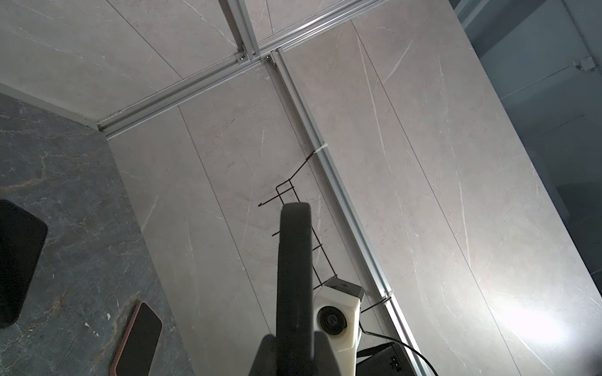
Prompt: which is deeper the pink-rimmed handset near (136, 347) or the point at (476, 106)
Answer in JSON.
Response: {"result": "point at (476, 106)"}

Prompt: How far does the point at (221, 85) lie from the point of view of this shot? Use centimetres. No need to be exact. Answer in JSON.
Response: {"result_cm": 77}

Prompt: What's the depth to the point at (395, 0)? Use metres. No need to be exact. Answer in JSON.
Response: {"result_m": 0.77}

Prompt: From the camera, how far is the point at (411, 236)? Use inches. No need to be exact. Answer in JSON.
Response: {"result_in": 28}

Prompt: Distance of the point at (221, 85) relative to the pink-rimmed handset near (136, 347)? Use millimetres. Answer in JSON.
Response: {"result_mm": 590}

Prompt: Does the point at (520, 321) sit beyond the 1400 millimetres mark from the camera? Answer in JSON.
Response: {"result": false}

